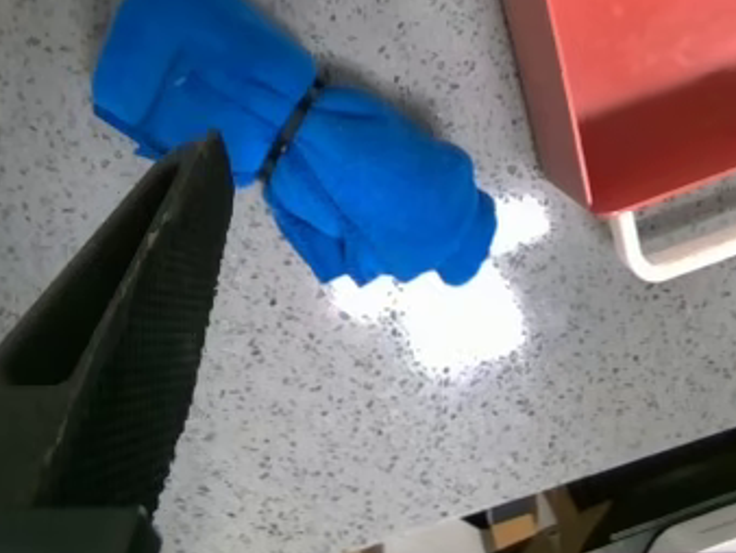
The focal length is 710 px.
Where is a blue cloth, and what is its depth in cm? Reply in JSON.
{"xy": [299, 153], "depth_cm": 26.1}
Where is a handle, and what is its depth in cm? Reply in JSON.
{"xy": [717, 242], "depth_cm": 32.3}
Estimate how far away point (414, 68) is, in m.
0.313
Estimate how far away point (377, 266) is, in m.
0.294
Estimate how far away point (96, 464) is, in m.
0.072
